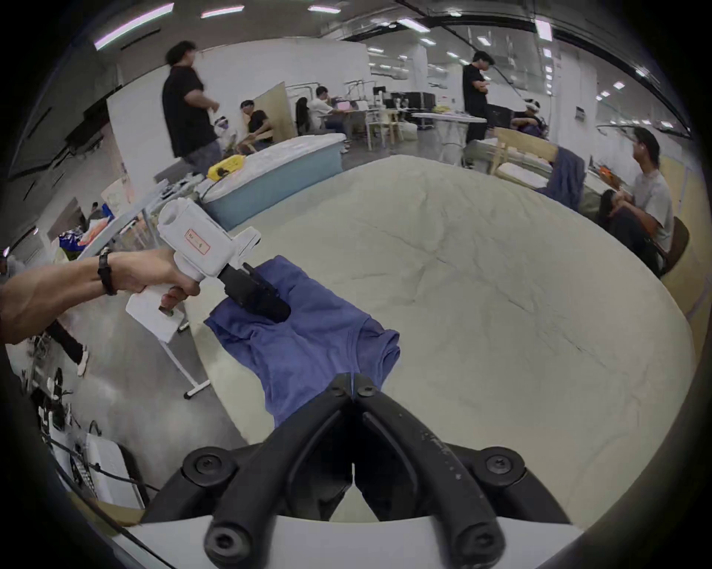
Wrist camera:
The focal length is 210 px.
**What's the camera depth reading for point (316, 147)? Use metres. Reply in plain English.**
The distance from the camera to point (316, 147) is 0.66 m.

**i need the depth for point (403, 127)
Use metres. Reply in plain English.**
Seen from the camera, point (403, 127) lies at a depth of 3.52 m.

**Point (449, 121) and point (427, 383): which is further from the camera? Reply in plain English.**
Of the pair point (449, 121) and point (427, 383), the one farther out is point (449, 121).

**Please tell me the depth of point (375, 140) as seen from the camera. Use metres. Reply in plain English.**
Measured from the camera, point (375, 140) is 3.69 m away.

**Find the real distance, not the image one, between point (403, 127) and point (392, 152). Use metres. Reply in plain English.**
The distance of point (403, 127) from point (392, 152) is about 1.30 m.

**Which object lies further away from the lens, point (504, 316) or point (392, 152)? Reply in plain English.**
Depth comparison of point (504, 316) and point (392, 152): the farther is point (392, 152).

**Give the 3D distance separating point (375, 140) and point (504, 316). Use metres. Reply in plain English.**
From point (375, 140) to point (504, 316) it is 4.56 m.

